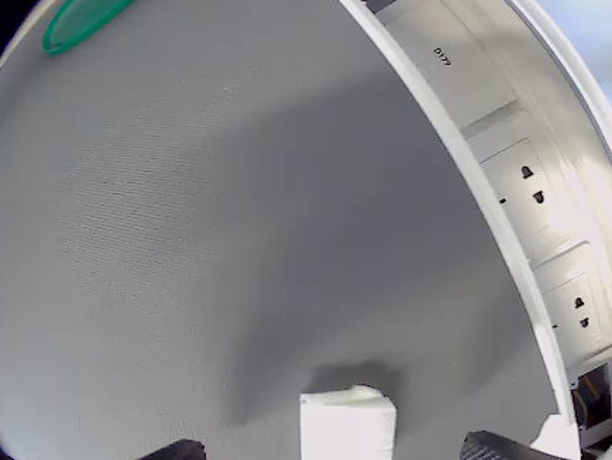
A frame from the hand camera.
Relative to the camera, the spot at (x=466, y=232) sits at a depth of 10 centimeters.
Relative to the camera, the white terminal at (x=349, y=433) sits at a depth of 9 centimeters.
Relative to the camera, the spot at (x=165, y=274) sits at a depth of 10 centimeters.
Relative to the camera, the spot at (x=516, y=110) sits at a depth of 19 centimeters.
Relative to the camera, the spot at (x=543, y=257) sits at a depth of 20 centimeters.
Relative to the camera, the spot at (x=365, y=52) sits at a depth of 11 centimeters.
